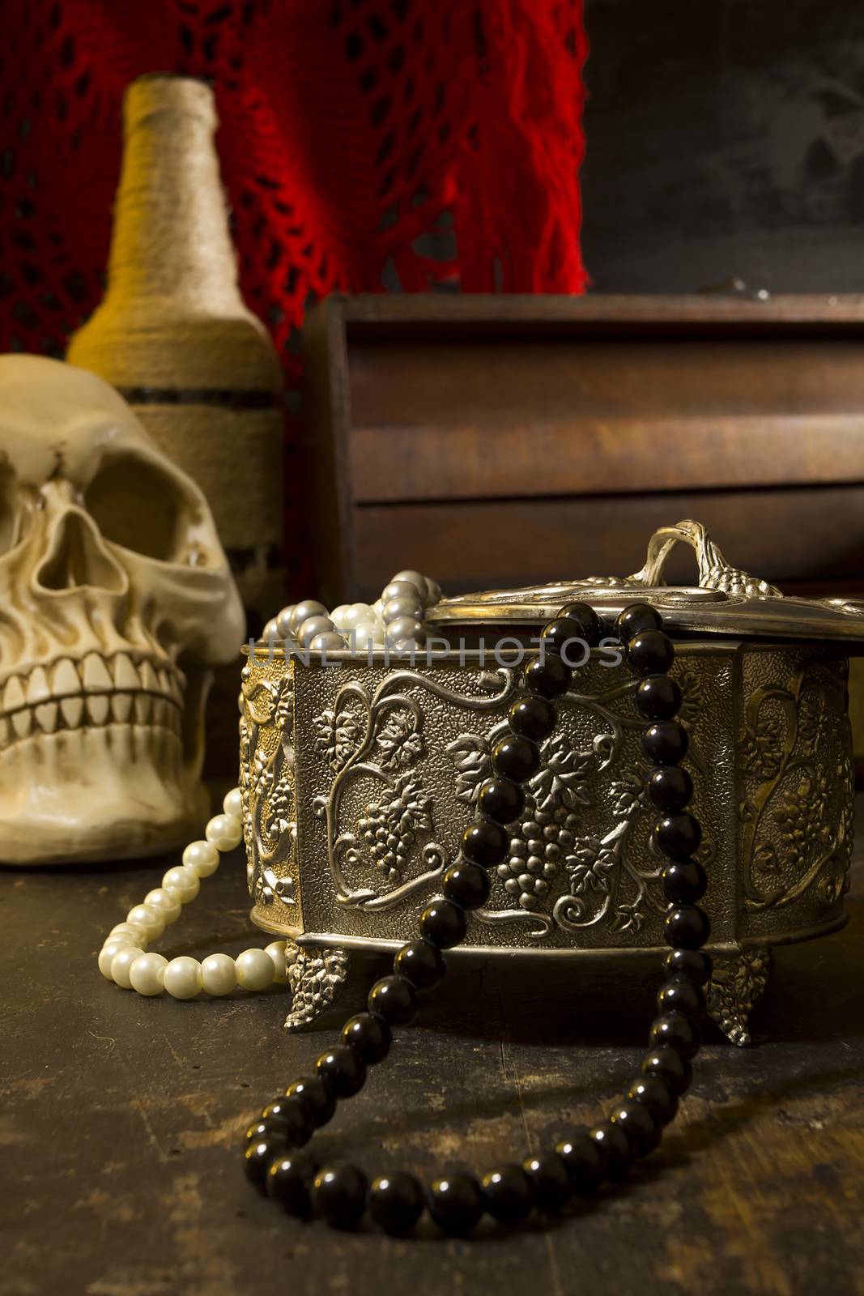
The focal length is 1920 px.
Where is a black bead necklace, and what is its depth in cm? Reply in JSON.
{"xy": [451, 924], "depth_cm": 38.6}
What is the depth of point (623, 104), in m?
0.85
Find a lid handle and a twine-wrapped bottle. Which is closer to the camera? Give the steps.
Lid handle: pixel (705, 561), depth ≈ 44.6 cm
Twine-wrapped bottle: pixel (192, 332), depth ≈ 75.2 cm
Comparison: 44.6 < 75.2
Closer: lid handle
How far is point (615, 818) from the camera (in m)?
0.41
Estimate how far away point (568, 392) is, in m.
0.76
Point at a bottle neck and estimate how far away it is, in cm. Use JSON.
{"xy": [172, 204], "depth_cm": 76.1}
